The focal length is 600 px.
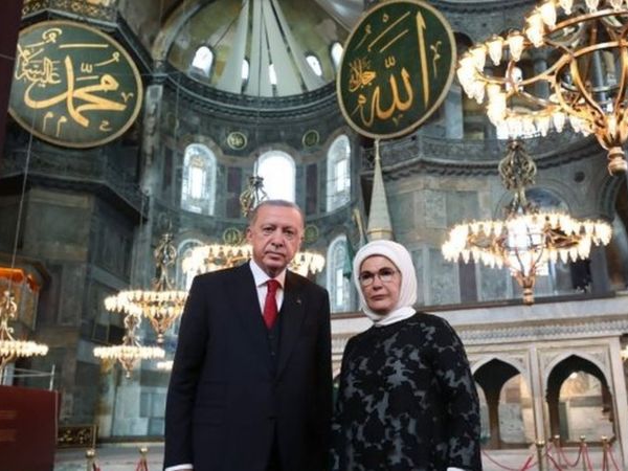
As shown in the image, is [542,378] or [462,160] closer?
[542,378]

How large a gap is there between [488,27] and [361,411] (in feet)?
47.7

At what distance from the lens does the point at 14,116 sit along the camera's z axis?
1159cm

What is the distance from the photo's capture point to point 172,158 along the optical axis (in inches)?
757

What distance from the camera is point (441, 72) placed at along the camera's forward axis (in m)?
11.3

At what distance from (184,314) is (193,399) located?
0.79ft

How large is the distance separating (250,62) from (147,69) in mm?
4842

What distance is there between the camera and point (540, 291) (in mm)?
13880

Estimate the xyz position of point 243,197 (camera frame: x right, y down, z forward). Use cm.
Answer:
(-98, -53, 848)

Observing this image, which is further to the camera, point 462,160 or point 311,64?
point 311,64

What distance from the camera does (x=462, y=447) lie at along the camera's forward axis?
1568 mm

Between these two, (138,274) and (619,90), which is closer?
(619,90)

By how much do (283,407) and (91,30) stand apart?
1247cm

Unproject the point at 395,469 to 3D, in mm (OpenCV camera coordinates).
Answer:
(221, 636, 1628)

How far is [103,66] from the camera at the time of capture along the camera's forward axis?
40.8 ft

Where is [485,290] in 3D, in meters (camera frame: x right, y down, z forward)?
(3.78, 1.22, 13.13)

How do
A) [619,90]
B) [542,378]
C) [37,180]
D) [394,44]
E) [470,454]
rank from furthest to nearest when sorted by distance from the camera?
[37,180] > [394,44] > [542,378] > [619,90] > [470,454]

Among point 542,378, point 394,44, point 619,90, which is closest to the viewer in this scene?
point 619,90

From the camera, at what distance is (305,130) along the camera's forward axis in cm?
2109

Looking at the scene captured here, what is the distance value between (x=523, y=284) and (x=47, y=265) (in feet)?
35.7

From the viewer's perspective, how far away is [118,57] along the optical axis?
41.1ft

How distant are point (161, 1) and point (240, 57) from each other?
3.27 metres

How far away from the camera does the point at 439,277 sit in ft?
42.7
